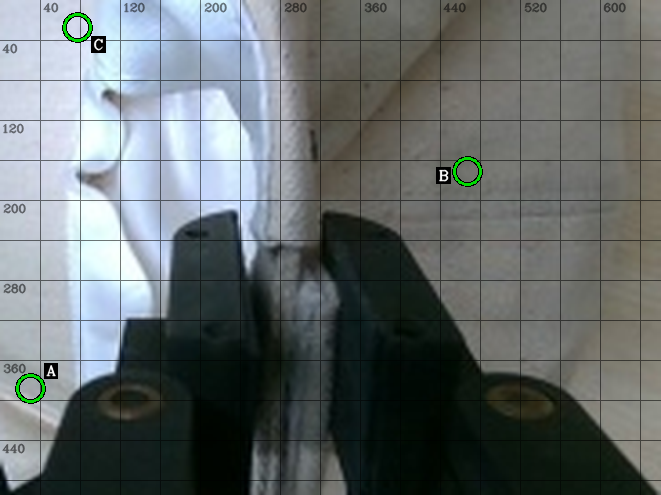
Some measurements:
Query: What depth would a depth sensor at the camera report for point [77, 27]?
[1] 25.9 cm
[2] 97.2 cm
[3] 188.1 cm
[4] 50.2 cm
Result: 1
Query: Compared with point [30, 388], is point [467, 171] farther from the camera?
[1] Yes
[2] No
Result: 2
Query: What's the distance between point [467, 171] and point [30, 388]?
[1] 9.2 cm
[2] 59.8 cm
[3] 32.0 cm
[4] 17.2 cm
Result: 4
